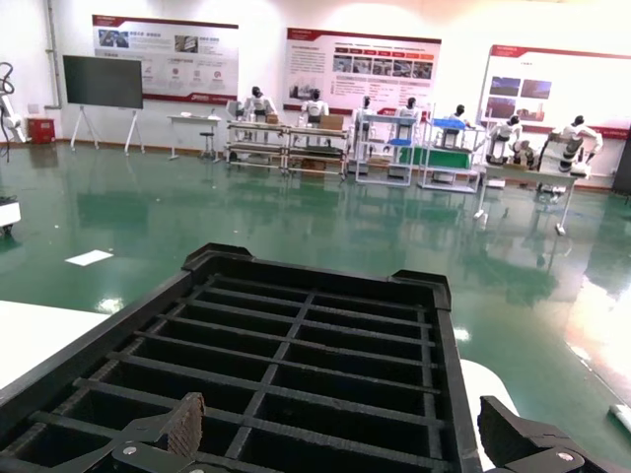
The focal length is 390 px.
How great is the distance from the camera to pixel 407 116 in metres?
5.83

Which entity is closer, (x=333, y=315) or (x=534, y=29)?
(x=333, y=315)

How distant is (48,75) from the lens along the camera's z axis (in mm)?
6540

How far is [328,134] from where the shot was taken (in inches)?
231.21

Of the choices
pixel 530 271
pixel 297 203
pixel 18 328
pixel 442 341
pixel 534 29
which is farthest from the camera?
pixel 534 29

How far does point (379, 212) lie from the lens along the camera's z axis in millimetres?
4633

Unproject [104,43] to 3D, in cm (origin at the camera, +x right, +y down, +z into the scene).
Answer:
(-359.4, -328.8, 643.0)

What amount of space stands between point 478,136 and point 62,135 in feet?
23.56

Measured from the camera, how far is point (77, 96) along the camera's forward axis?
6.60 m

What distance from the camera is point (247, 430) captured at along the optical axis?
29.1cm

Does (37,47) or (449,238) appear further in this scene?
(37,47)

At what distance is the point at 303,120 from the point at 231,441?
6.27 metres

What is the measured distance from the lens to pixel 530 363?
76.06 inches

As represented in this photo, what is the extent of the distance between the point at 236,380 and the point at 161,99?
23.933ft

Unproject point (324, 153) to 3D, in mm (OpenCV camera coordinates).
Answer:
(114, -1342, 6052)

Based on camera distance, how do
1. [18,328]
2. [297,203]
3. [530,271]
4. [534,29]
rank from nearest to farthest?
[18,328] → [530,271] → [297,203] → [534,29]

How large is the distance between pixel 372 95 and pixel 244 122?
7.125 feet

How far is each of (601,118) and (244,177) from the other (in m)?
5.63

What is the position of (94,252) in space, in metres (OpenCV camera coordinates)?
(-1.630, 0.100, 2.799)

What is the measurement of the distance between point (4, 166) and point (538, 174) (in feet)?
22.62

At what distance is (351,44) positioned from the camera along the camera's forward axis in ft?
20.29

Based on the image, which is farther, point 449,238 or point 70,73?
point 70,73

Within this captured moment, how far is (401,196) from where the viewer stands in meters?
5.42
